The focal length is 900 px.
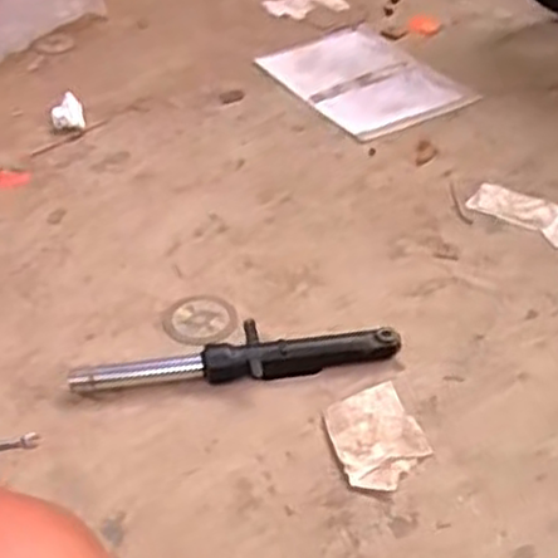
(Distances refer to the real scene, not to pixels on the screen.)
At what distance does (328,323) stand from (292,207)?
244 mm

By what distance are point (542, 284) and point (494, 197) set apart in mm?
190

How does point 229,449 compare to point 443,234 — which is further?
point 443,234

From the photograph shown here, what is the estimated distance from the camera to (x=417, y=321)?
1.116 meters

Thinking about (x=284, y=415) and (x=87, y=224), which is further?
(x=87, y=224)

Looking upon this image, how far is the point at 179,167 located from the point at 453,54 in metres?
0.629

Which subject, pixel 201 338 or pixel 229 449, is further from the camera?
pixel 201 338

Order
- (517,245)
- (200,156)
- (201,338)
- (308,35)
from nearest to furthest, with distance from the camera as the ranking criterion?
(201,338), (517,245), (200,156), (308,35)

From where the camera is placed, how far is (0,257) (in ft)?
3.950

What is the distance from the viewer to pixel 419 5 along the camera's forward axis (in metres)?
1.869

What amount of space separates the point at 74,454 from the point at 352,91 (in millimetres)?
882

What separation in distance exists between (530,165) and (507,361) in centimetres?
43.5

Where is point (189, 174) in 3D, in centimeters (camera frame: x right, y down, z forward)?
(-13.8, -15.9, 137.4)

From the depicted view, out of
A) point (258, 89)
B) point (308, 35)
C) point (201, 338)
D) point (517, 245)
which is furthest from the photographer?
point (308, 35)

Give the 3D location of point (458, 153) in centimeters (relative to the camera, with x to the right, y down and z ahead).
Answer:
(27.0, -19.0, 141.7)

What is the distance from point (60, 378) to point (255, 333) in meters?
0.234

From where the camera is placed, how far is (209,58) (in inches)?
65.76

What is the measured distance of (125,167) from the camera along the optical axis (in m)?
1.379

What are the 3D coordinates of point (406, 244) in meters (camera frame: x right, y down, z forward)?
(0.169, -0.045, 1.233)

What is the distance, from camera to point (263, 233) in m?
1.246

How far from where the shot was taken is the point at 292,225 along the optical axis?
1.266 meters

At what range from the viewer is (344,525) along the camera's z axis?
0.876m

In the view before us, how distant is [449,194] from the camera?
1334 millimetres
